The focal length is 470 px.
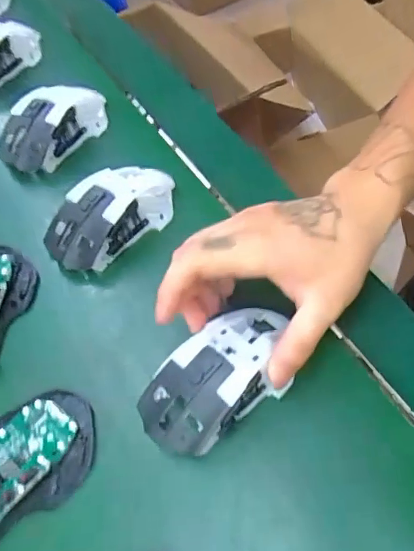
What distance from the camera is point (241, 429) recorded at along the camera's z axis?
0.285 meters

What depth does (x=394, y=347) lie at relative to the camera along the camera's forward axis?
11.65 inches

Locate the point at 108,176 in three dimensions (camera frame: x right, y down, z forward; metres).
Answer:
(-0.074, -0.073, 0.399)

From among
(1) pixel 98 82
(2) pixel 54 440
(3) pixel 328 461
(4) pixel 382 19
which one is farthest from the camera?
(4) pixel 382 19

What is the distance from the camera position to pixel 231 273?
0.895 feet

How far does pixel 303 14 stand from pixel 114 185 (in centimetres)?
155.2

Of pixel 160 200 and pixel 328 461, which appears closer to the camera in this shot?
pixel 328 461

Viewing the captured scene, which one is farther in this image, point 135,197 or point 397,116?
point 135,197

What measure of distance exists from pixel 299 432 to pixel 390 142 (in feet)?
0.637

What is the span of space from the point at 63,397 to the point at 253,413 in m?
0.130

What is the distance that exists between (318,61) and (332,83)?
87mm

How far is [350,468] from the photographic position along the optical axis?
0.839ft

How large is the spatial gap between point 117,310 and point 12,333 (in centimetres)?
7.6

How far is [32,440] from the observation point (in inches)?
11.77

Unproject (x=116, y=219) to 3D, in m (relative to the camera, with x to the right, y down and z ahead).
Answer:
(-0.063, -0.038, 0.368)

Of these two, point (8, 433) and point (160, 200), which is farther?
point (160, 200)

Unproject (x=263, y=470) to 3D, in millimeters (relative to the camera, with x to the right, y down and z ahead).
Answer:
(34, 119, 268)

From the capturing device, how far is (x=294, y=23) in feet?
5.311

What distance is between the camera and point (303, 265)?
27.2 cm

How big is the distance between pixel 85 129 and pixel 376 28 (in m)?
1.309

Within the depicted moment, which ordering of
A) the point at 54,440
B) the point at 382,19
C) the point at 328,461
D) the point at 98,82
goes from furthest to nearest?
the point at 382,19
the point at 98,82
the point at 54,440
the point at 328,461

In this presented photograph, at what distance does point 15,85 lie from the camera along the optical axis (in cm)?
56.1

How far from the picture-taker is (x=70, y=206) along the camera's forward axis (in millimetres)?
386
